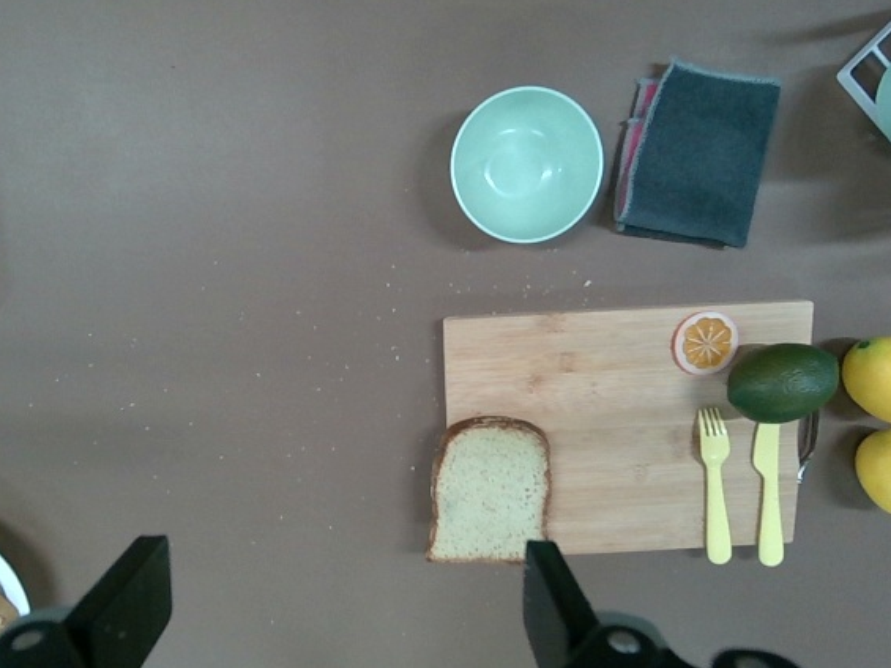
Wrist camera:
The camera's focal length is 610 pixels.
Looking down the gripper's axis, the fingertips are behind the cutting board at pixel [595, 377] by 387mm.
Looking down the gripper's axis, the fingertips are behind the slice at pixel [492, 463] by 379mm.
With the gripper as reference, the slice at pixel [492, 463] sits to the right.
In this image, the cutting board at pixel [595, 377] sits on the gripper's right.
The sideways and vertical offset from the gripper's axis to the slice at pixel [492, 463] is 104mm right and 103mm down.
